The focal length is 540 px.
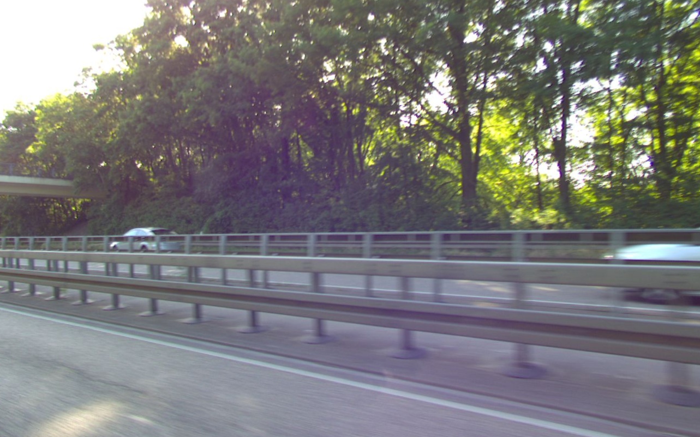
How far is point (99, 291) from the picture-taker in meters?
9.79

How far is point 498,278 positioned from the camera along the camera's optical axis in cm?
547

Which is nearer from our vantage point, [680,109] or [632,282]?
[632,282]

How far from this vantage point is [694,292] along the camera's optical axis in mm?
4700

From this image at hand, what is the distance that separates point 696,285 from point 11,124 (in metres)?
59.5

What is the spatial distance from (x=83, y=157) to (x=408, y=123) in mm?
31265

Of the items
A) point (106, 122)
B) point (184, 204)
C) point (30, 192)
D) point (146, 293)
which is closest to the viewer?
point (146, 293)

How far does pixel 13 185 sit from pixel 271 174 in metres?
26.6

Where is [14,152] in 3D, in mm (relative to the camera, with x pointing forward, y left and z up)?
(49919, 32061, 6099)

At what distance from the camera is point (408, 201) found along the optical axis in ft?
94.4

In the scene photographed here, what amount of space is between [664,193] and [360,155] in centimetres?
1918

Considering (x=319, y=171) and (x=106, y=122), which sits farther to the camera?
(x=106, y=122)

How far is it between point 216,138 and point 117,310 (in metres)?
25.1

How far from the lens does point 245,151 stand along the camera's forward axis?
33.9m

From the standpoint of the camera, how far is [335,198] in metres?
30.5

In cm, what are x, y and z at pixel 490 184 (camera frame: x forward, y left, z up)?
(3463, -868, 200)

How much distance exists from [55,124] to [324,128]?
23124 millimetres

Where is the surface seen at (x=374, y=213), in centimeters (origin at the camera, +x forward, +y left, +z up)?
(2817, -118, 24)

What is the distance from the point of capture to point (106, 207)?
47309mm

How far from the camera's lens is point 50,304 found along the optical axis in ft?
37.2

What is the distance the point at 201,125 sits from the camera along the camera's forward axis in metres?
31.4

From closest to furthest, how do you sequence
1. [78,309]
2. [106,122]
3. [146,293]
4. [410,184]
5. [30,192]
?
1. [146,293]
2. [78,309]
3. [410,184]
4. [106,122]
5. [30,192]
